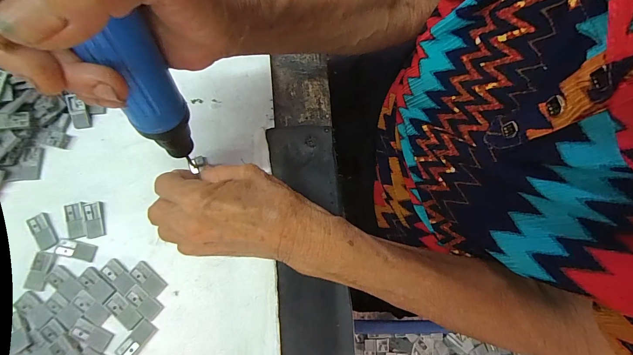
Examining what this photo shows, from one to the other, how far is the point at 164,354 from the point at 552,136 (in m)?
0.297

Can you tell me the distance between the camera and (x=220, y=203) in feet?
0.635

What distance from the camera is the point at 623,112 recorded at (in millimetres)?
148

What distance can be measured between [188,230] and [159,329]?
94 mm

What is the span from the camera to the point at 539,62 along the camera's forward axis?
0.621 feet

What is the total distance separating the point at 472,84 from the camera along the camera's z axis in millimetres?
232

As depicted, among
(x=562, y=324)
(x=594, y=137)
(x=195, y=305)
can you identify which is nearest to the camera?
(x=594, y=137)

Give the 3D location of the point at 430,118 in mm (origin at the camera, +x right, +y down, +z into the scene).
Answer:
(101, -53, 278)

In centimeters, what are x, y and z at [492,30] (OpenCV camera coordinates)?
(11.6, -9.7, 20.8)

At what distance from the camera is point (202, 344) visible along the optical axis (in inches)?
9.11

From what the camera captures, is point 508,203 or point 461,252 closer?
point 508,203

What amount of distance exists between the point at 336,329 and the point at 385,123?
216 millimetres

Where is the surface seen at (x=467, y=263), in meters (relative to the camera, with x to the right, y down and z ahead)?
(0.110, 0.063, 0.229)

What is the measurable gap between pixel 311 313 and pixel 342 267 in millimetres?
48

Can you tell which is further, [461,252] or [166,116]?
[461,252]

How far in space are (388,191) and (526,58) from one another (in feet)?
0.576

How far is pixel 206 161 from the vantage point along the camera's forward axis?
0.884ft

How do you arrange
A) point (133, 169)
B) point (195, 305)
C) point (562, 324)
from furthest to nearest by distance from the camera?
point (133, 169), point (195, 305), point (562, 324)

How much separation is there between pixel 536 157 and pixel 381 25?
15.7 cm

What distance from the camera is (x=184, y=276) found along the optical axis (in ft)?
0.800

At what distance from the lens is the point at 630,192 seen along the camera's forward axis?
0.522 ft

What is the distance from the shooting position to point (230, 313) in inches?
9.29

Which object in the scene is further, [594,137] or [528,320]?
[528,320]
